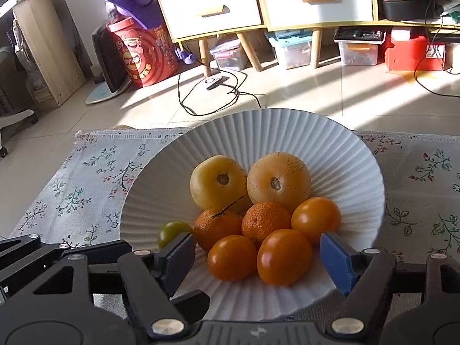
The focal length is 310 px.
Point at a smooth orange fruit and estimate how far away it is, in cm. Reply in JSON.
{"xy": [285, 256], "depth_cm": 17.0}
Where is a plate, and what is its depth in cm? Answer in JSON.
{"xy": [346, 151], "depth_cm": 24.2}
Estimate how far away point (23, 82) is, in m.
1.386
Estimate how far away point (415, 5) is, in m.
0.784
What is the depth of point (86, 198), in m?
0.311
